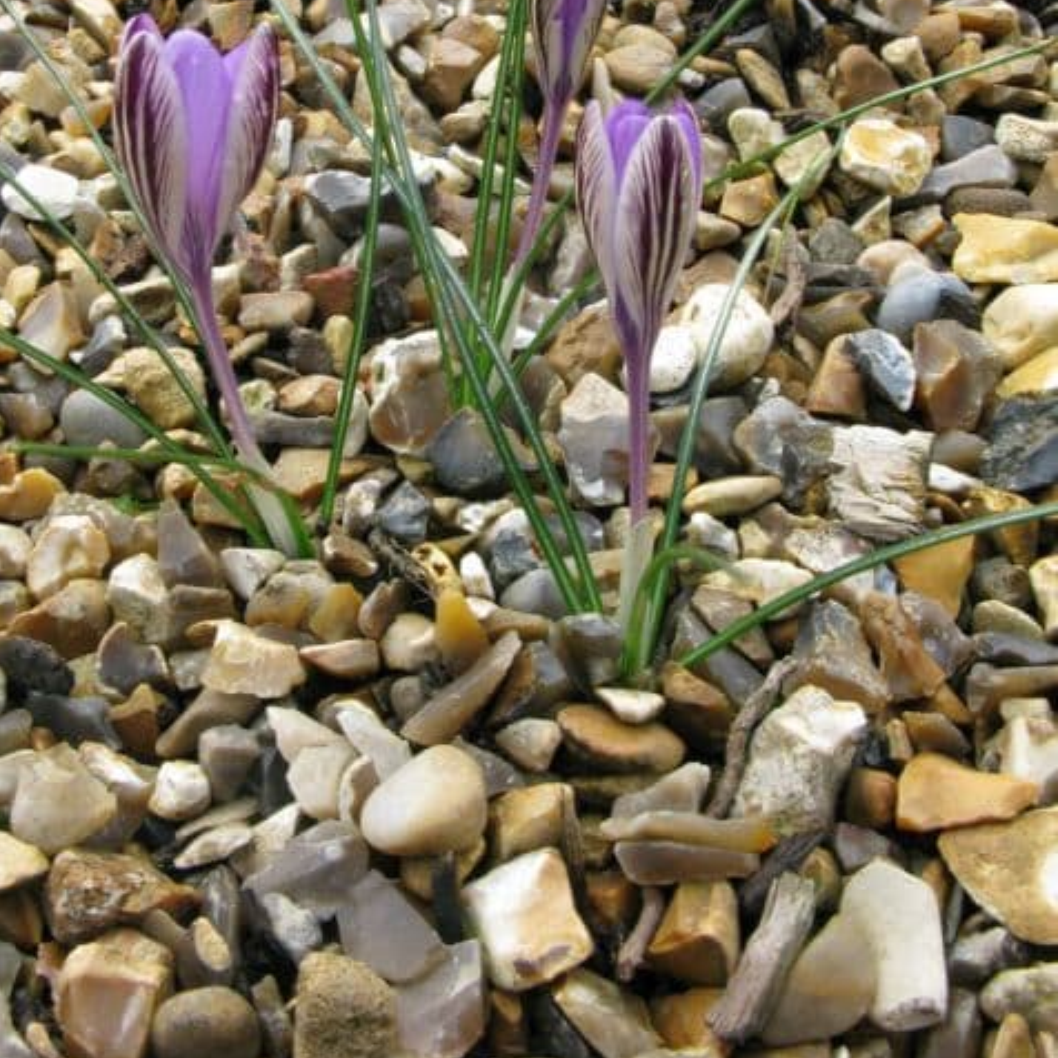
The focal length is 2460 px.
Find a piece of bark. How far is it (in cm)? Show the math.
Location: (765, 959)
Opposite edges: (727, 1039), (805, 879)
Span in the image = √((805 - 727)² + (1039 - 879)²) = 178 px
Physical span ≈ 2.6 cm
Distance = focal length × physical span / span in the image = 2460 × 2.6 / 178 = 35.9 cm
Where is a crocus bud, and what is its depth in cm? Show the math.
Location: (198, 178)
Opposite edges: (176, 32), (283, 547)
Span in the image = √((283 - 176)² + (547 - 32)²) = 526 px
Physical span ≈ 8.1 cm
Distance = focal length × physical span / span in the image = 2460 × 8.1 / 526 = 37.9 cm
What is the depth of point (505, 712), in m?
0.397
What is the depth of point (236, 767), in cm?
39.5
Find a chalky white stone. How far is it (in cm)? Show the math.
Location: (901, 945)
Opposite edges: (879, 861), (921, 1027)
Span in the image = √((921 - 879)² + (1027 - 861)²) = 171 px
Physical span ≈ 2.6 cm
Distance = focal length × physical span / span in the image = 2460 × 2.6 / 171 = 37.4 cm
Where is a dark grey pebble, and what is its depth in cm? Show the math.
Location: (925, 303)
Opposite edges: (876, 312), (972, 294)
Span in the image = √((972 - 876)² + (312 - 294)²) = 98 px
Physical span ≈ 1.9 cm
Distance = focal length × physical span / span in the image = 2460 × 1.9 / 98 = 47.7 cm
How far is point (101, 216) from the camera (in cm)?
51.1
